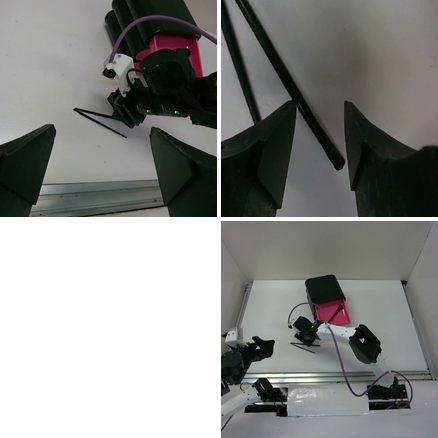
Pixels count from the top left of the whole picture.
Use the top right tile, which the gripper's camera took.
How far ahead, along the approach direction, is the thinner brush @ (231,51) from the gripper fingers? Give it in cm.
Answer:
about 2.2 cm
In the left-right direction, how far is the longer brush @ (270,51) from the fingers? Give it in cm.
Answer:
3.0 cm to the left
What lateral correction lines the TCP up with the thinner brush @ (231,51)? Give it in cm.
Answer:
5.4 cm to the left
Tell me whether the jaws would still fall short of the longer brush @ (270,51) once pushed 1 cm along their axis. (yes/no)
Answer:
yes
